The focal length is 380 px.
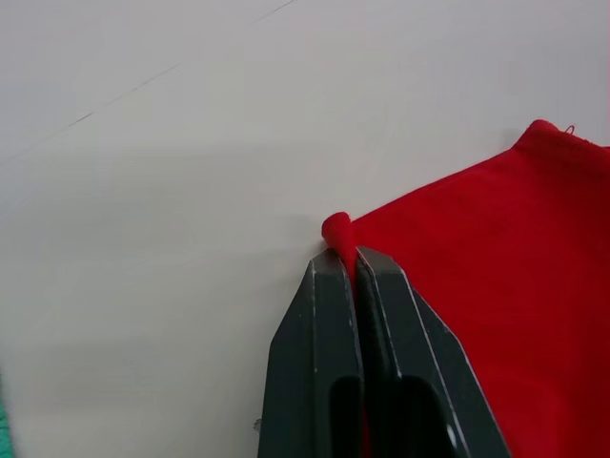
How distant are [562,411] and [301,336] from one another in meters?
0.064

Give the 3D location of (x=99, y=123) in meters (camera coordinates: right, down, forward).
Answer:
(-0.068, -0.035, 0.123)

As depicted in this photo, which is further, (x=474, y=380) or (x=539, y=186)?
(x=539, y=186)

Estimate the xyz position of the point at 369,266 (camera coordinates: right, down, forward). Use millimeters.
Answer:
(13, 8, 75)

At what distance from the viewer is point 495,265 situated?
0.335ft

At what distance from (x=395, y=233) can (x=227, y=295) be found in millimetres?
48

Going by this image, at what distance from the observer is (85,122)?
4.85 inches

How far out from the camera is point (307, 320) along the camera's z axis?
6.4 centimetres

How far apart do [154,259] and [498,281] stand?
92 mm

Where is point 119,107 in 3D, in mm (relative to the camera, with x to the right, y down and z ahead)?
(-63, -41, 127)

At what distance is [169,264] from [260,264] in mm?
24

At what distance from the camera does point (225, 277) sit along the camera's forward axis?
0.100 meters

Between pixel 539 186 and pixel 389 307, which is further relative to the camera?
pixel 539 186

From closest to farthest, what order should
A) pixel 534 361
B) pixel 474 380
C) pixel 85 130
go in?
pixel 474 380 < pixel 534 361 < pixel 85 130

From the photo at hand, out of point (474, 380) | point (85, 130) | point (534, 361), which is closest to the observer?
point (474, 380)

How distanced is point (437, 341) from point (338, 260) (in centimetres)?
2.8

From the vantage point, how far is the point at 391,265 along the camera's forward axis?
77mm

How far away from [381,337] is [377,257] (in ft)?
0.074

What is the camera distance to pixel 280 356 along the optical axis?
0.061 metres

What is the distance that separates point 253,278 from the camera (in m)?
0.100

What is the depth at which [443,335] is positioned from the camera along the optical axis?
0.207ft

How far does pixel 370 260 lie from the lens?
0.079m
